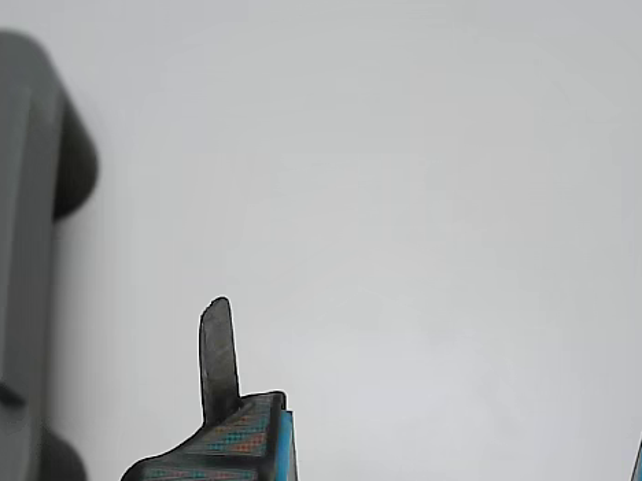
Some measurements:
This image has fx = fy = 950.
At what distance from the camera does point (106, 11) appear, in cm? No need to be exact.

36 centimetres

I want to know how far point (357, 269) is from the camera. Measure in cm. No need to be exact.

30 centimetres

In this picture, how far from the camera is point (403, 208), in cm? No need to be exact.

31 centimetres

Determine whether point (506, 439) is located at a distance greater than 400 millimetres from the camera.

Nope

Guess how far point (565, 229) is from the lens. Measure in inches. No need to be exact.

12 inches

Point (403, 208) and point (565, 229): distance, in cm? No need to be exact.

5 centimetres

